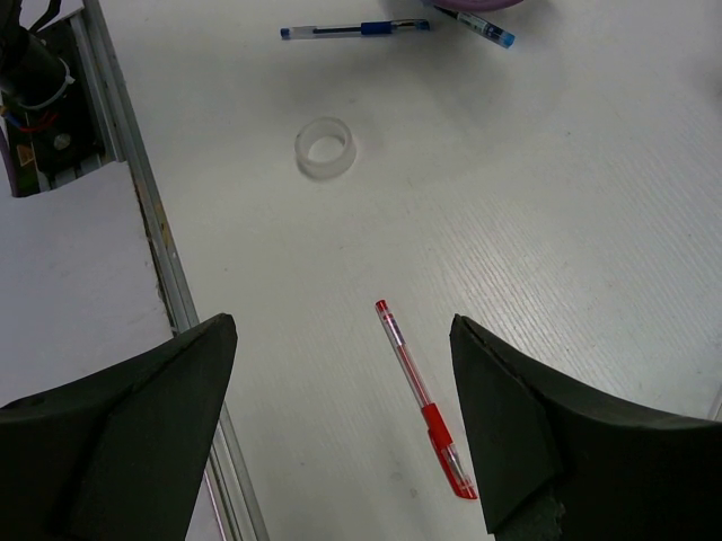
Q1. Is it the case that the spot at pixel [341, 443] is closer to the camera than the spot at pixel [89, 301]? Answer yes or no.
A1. Yes.

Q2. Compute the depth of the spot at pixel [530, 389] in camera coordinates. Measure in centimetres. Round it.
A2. 9

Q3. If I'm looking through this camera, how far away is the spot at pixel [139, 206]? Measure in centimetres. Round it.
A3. 42

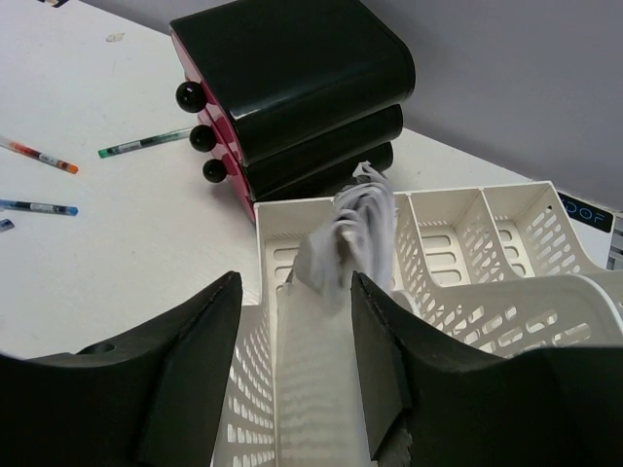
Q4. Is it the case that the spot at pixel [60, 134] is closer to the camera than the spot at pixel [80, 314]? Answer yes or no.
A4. No.

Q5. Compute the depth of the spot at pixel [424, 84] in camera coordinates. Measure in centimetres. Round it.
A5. 51

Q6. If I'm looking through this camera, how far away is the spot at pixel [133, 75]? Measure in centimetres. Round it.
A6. 62

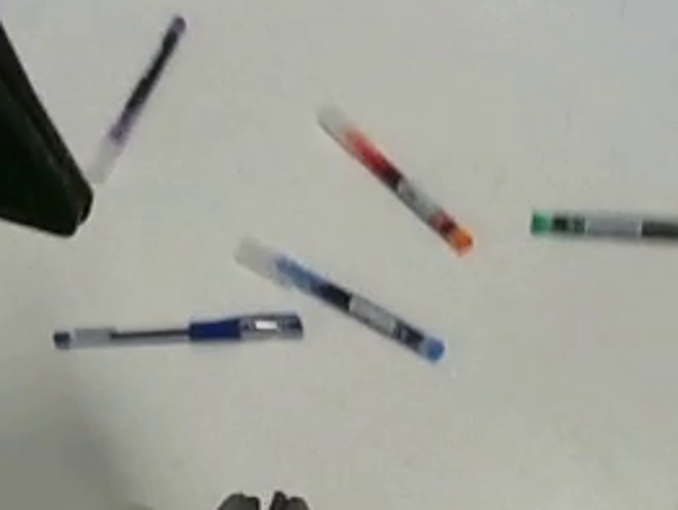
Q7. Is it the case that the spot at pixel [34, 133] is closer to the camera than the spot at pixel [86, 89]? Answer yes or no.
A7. Yes.

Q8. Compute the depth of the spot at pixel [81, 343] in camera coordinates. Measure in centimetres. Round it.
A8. 59

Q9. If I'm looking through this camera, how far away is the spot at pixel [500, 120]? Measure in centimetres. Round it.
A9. 63

